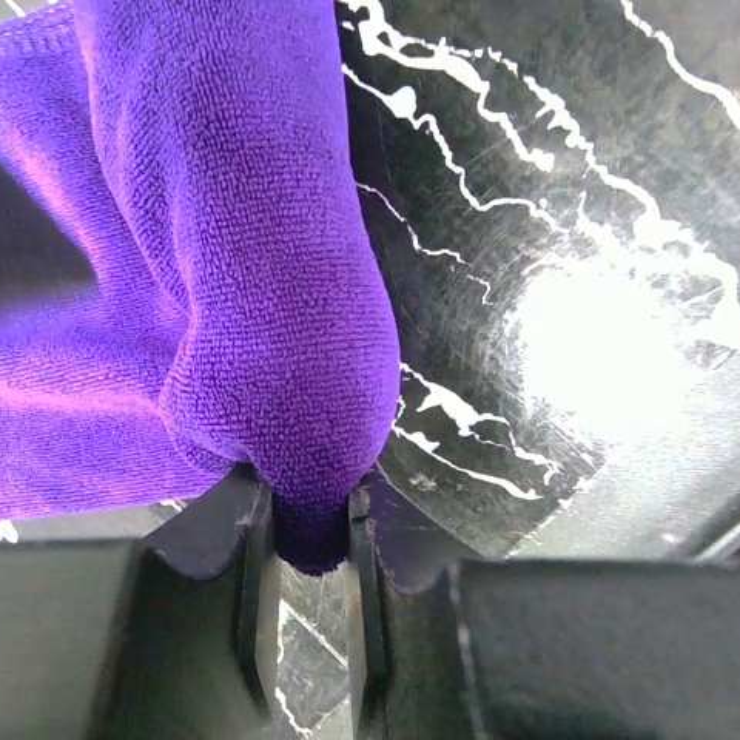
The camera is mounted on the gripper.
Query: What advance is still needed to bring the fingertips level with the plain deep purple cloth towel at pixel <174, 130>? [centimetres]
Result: 2.8 centimetres.
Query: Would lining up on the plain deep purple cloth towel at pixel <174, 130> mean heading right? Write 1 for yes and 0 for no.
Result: 0
